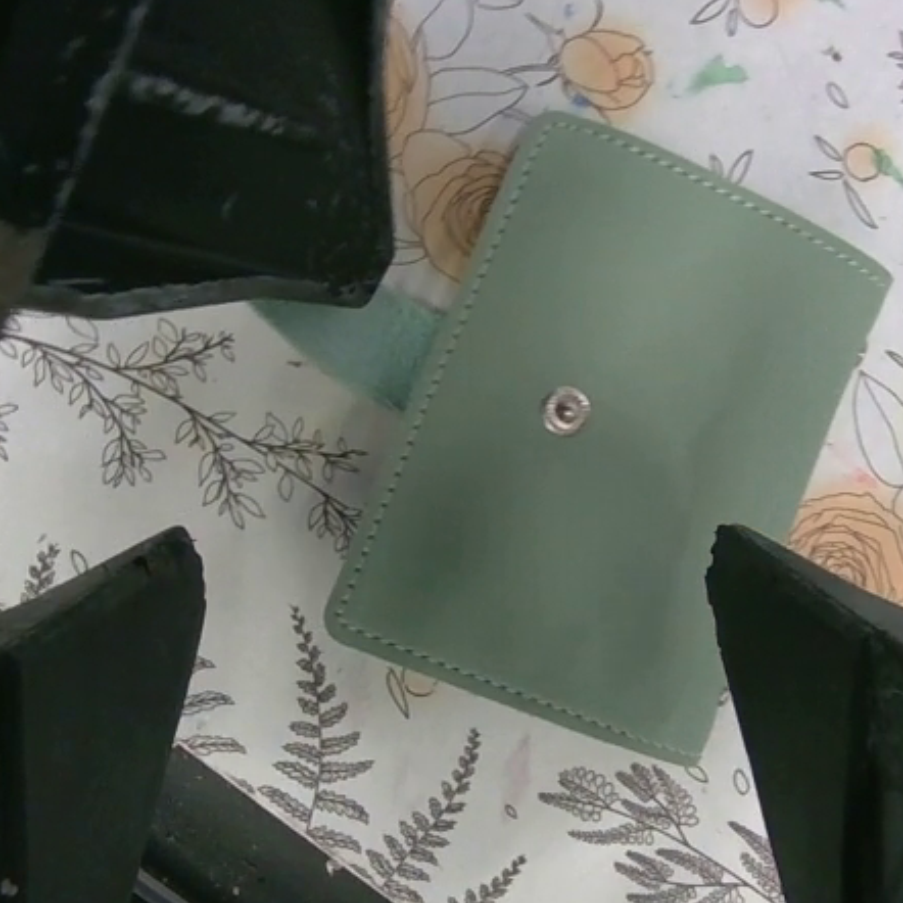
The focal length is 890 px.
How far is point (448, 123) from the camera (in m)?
0.171
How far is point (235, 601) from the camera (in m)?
0.168
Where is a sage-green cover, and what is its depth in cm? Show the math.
Pixel: (658, 295)
Edges: (504, 702), (716, 175)
Span in the image = √((716 - 504)² + (702 - 175)²) = 568 px
True span ≈ 10.4 cm
Distance from the camera = focal length · true span / span in the image = 890 · 10.4 / 568 = 16.3 cm
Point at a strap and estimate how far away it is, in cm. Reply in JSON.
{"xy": [370, 342], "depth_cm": 16.9}
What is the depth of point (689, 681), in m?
0.165
